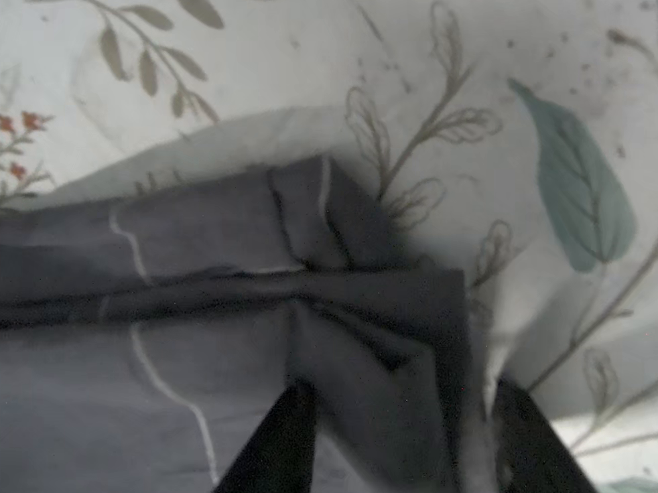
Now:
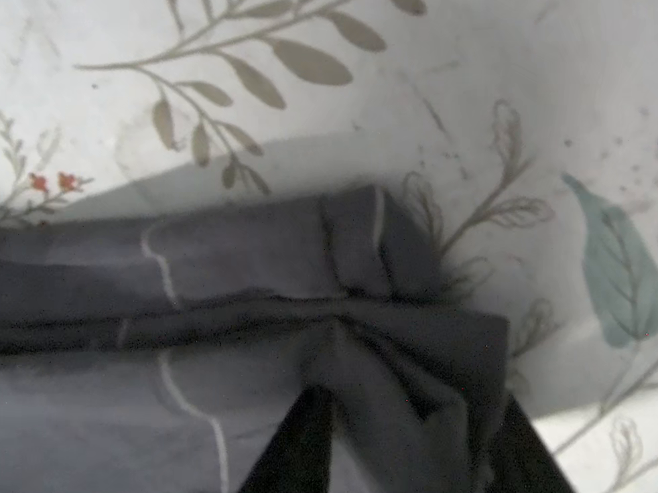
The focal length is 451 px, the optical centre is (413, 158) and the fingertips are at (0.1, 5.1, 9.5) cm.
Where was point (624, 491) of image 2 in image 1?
[603, 432]
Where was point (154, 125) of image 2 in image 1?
[103, 55]
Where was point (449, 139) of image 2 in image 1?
[388, 49]
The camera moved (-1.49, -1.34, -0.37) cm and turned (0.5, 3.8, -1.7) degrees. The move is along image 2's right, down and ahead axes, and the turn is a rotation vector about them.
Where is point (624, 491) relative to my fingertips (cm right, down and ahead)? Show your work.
Match in image 1: (603, 432)
Lens distortion: small
Without the rotation = (603, 432) rotated by (-0.5, -3.8, 1.7) degrees = (562, 436)
Shift in x = 562 - 624 = -62 px
Pixels from centre = 562 - 413 = 149 px
Depth = (focal length * move right - pixels from centre * move ahead) / shift = (451 * (-1.49) - 149 * (-0.37)) / (-62) = (-671.99 - (-55.13)) / (-62) = -616.86 / (-62) = 9.9 cm
Right of the camera: about 4.7 cm
Down from the camera: about 6.9 cm
Offset = (right, down, depth) - fingertips = (4.7, 6.9, 9.9) - (0.1, 5.1, 9.5) = (4.6, 1.8, 0.4) cm
Would closing now pinch that exact spot? maybe
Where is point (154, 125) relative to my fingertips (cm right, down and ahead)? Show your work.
Match in image 1: (103, 55)
Lens distortion: small
Without the rotation = (103, 55) rotated by (-0.5, -3.8, 1.7) degrees = (61, 44)
Shift in x = 61 - 154 = -93 px
Pixels from centre = 61 - 413 = -352 px
Depth = (focal length * move right - pixels from centre * move ahead) / shift = (451 * (-1.49) - (-352) * (-0.37)) / (-93) = (-671.99 - 130.24) / (-93) = -802.23 / (-93) = 8.6 cm
Right of the camera = (x - centre x) * depth / focal length = (154 - 413) * 8.6 / 451 = -4.9 cm
Down from the camera = (y - centre y) * depth / focal length = (125 - 158) * 8.6 / 451 = -0.6 cm
Offset = (right, down, depth) - fingertips = (-4.9, -0.6, 8.6) - (0.1, 5.1, 9.5) = (-5.0, -5.7, -0.9) cm
Would closing now pinch that exact spot? no
